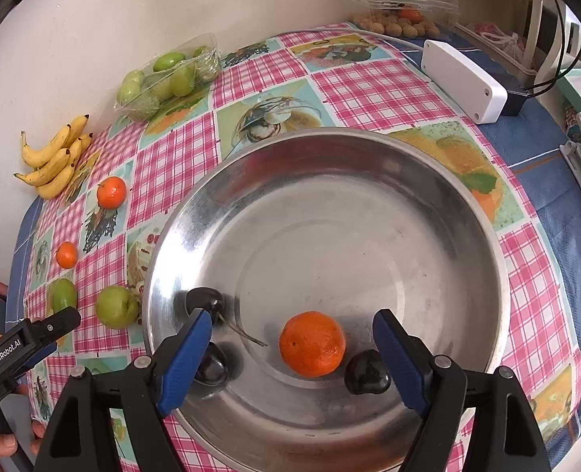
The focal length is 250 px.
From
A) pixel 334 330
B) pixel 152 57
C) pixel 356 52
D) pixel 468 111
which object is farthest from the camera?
pixel 152 57

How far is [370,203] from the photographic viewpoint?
16.9 centimetres

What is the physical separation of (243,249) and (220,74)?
0.307 m

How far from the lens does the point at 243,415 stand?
0.129m

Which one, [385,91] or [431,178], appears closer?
[431,178]

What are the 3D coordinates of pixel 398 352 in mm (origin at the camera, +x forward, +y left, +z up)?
(76, -40, -42)

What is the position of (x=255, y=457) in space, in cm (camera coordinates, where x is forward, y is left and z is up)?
(9.9, 2.1, -13.0)

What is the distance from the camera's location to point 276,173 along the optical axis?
186mm

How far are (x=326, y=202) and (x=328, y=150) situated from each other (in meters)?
0.038

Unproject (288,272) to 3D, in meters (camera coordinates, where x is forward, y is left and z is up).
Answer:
(0.167, 0.001, -0.025)

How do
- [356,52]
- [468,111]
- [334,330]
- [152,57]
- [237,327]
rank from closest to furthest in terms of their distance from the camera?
[334,330] < [237,327] < [468,111] < [356,52] < [152,57]

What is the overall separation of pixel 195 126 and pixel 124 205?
0.426 feet

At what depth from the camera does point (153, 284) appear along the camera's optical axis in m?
0.154

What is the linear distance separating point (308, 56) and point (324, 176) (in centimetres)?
22.5

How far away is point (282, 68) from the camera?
271 mm

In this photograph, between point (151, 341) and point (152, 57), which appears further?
point (152, 57)

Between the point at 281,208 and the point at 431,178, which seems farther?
the point at 281,208

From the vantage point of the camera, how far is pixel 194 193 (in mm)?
173

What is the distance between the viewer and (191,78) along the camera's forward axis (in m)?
0.283

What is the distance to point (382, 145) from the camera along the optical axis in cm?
15.3

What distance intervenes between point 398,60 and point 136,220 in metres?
0.372

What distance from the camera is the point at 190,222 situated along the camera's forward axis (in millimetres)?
175

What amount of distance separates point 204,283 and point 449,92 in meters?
0.313
